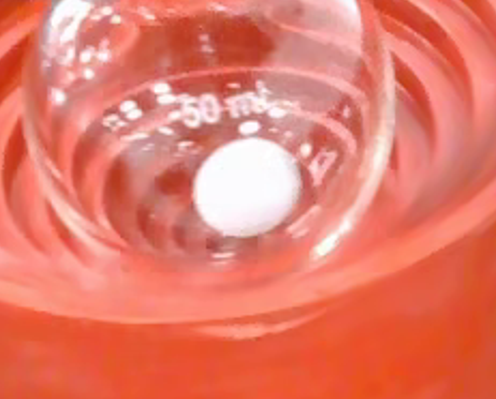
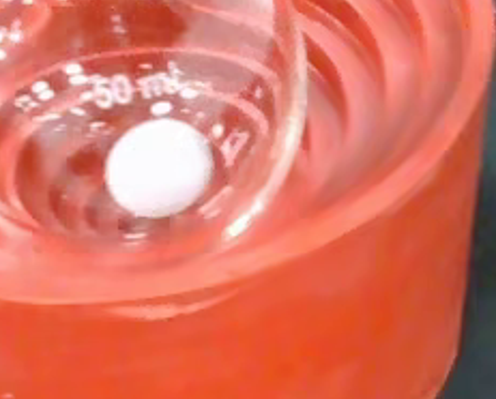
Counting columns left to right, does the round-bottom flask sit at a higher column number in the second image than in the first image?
no
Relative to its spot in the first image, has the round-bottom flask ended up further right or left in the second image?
left
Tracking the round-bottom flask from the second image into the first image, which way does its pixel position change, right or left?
right
